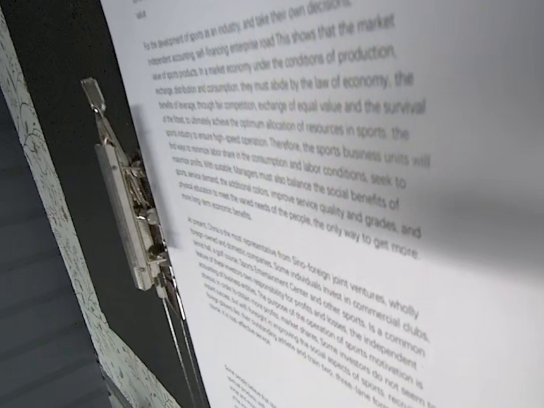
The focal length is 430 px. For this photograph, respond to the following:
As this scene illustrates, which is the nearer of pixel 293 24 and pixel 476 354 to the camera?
pixel 476 354

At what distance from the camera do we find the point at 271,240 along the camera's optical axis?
16.0 cm

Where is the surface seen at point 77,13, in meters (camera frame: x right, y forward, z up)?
(-0.096, 0.265, 0.092)

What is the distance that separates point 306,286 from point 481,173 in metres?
0.081

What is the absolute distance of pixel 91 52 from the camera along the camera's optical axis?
0.868ft

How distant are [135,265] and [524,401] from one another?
23.4cm

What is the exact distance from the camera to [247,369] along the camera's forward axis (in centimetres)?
21.3

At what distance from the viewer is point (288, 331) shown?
0.169 m

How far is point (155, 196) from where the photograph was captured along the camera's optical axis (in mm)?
247

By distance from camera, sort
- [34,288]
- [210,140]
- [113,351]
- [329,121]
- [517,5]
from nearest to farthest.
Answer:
[517,5] → [329,121] → [210,140] → [113,351] → [34,288]

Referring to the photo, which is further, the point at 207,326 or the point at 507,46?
the point at 207,326

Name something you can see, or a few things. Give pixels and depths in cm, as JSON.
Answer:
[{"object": "files", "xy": [380, 168], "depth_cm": 10.6}]

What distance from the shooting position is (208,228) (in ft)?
0.668

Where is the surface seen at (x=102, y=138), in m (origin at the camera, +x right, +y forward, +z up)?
(-0.093, 0.287, 0.034)

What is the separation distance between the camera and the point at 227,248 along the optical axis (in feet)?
0.636

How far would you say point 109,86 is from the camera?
0.852 feet

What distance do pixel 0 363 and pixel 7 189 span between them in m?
0.229

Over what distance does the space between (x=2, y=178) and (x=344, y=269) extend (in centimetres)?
65.0
